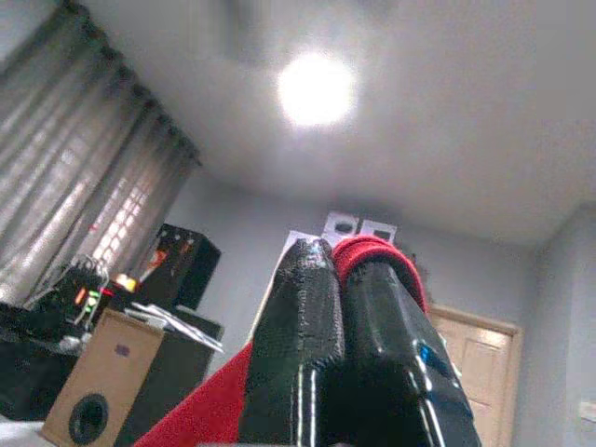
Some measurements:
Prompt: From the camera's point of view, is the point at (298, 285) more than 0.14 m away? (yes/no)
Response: no

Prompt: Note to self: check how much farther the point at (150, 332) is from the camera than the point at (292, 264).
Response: about 0.953 m

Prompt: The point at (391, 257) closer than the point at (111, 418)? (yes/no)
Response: yes

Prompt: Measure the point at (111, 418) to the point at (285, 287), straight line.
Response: about 1.116 m

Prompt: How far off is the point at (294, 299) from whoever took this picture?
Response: about 0.067 m

